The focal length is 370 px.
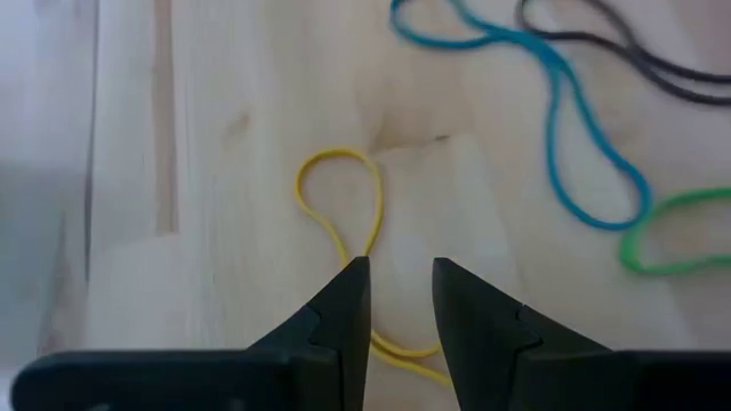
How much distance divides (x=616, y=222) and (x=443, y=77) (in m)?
0.088

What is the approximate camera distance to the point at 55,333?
0.508ft

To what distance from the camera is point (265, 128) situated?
0.546ft

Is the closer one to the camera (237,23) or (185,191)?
(185,191)

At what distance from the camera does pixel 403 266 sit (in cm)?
14.0

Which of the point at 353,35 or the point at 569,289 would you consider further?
the point at 353,35

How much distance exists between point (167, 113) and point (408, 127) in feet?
0.383

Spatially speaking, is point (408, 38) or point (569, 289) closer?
point (569, 289)

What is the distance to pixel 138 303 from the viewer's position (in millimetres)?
153

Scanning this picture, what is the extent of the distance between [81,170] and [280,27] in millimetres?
118

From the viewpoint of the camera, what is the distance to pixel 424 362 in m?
0.129

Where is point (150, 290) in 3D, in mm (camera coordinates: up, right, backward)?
(-34, -91, -153)

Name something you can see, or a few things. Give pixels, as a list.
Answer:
- long yellow band (342, 217)

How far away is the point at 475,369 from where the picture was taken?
7.5 cm

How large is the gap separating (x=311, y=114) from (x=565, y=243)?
0.379ft

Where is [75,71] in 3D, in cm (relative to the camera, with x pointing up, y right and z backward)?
(7.3, -15.6, -19.5)

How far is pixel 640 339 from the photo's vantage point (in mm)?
121

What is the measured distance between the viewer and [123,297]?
155 mm
